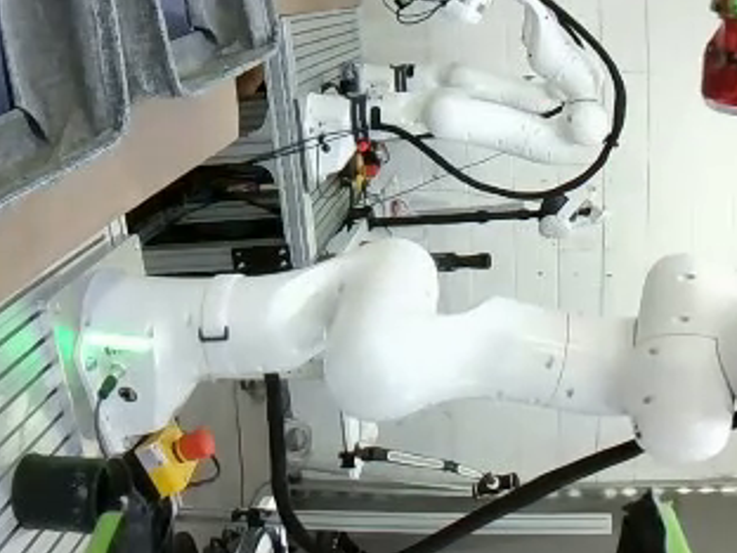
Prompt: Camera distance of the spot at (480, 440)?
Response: around 14 feet

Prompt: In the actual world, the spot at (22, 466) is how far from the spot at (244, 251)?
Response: around 4 feet

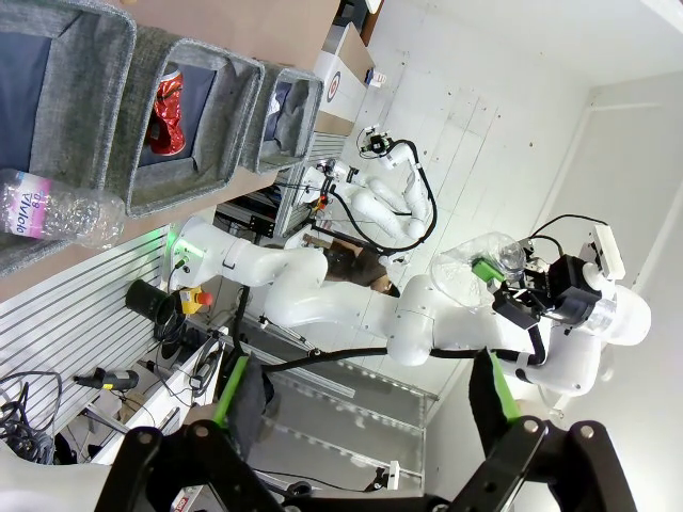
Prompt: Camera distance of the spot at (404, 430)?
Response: around 12 feet

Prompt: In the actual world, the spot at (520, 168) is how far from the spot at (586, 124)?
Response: around 3 feet

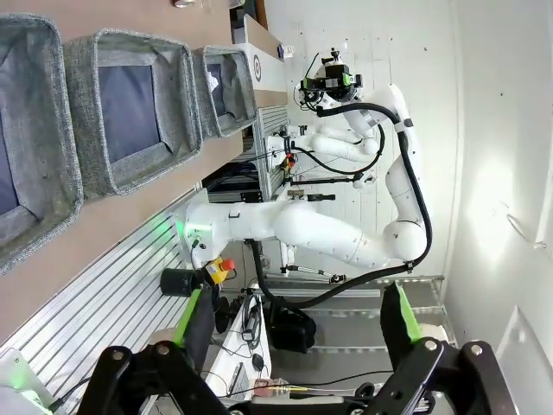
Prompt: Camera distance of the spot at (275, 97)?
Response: around 8 feet

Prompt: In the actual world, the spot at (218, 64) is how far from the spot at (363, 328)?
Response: around 11 feet

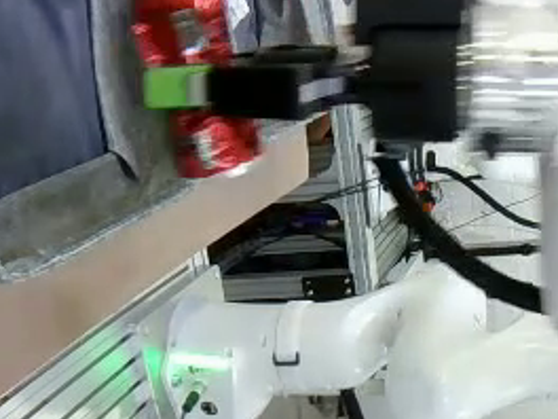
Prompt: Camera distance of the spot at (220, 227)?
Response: around 3 feet

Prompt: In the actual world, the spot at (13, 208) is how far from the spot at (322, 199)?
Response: around 5 feet

